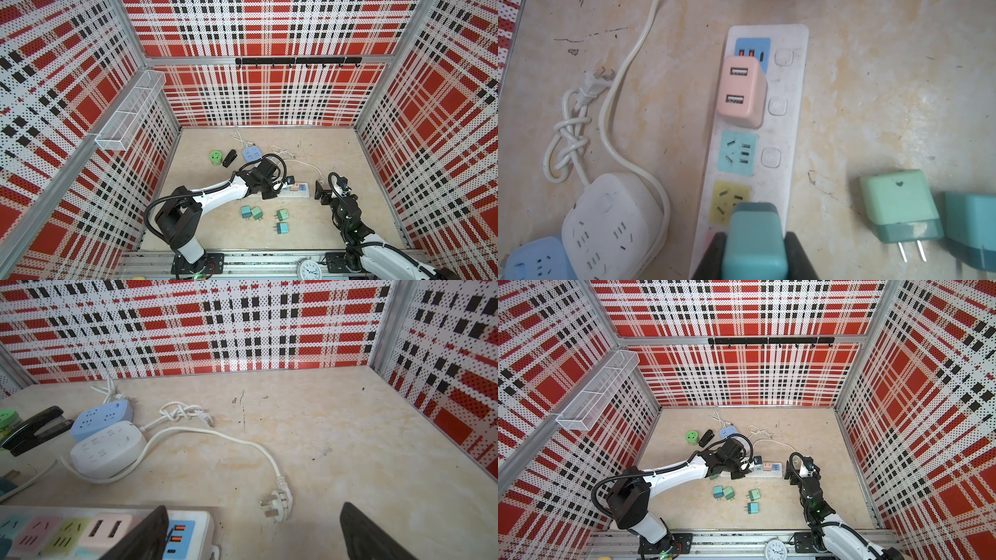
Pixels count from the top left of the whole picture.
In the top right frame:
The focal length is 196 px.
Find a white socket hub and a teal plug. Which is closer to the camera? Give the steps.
White socket hub: at (608, 232), depth: about 19.7 cm
Teal plug: at (753, 250), depth: about 7.5 cm
Comparison: 7.5 < 19.7
Closer: teal plug
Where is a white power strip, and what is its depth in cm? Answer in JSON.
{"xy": [786, 129], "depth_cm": 16.5}
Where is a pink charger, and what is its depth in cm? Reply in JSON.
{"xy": [740, 93], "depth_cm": 12.9}
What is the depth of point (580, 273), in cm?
19.9
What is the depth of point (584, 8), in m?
0.30
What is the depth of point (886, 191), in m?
0.14
